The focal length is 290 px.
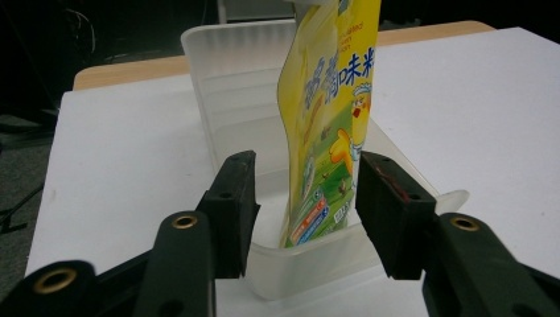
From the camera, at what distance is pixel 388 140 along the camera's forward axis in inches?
9.06

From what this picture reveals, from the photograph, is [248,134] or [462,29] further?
[462,29]

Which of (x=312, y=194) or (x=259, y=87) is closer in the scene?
(x=312, y=194)

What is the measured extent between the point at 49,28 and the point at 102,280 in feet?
5.309

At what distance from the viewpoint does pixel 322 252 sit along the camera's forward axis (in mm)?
132

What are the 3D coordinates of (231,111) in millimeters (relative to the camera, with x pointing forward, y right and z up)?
(258, -44, 42)

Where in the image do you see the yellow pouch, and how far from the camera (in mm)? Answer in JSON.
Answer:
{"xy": [330, 119], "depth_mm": 174}

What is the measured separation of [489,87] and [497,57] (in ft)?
0.382

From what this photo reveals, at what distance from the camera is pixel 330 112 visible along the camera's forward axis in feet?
0.562

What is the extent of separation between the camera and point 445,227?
6.6 centimetres

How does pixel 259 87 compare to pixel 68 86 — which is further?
pixel 68 86

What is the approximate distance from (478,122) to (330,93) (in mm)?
277

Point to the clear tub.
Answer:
(218, 73)

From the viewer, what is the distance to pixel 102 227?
0.728 ft

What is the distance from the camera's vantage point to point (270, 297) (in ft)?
0.599

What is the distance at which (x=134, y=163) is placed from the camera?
0.270m

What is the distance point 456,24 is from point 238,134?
61.7 cm

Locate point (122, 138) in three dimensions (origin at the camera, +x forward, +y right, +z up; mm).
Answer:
(292, -162, 21)

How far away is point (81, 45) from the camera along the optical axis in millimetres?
1524
